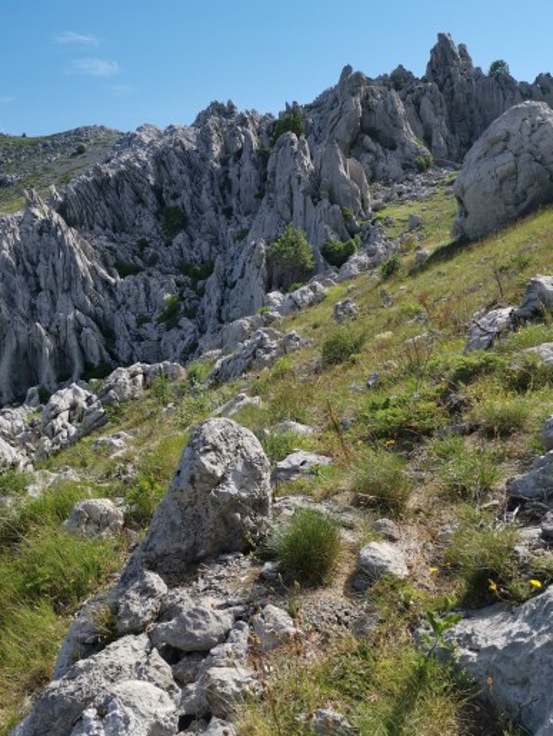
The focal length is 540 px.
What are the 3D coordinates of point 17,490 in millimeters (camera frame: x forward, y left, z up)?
(8413, 4099, -1948)

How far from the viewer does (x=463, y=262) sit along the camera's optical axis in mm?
23639

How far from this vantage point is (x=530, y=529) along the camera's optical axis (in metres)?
4.20

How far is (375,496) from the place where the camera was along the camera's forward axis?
18.0 ft

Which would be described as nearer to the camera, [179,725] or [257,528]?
[179,725]

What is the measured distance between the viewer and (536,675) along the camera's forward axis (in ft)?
9.96

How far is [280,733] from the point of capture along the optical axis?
9.95 ft

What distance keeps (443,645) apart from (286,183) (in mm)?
72611

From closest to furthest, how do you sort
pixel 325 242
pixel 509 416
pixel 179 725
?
pixel 179 725 → pixel 509 416 → pixel 325 242

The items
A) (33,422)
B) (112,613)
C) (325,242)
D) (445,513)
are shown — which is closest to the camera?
(112,613)

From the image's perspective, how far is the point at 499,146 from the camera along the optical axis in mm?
29984

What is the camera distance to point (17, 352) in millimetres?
69541

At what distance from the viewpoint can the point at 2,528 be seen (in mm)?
7062

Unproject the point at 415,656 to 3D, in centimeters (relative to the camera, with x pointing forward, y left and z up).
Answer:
(342, -89, -186)

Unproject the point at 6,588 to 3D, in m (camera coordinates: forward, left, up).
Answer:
(5.48, 2.81, -2.29)

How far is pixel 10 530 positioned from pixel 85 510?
4.28ft

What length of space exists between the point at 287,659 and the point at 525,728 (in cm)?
156

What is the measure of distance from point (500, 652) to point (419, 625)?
2.35ft

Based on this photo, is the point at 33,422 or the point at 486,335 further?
the point at 33,422

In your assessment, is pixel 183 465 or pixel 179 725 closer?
pixel 179 725

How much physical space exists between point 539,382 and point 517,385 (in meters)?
0.27

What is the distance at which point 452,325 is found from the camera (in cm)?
1272

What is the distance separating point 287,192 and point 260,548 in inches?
2760
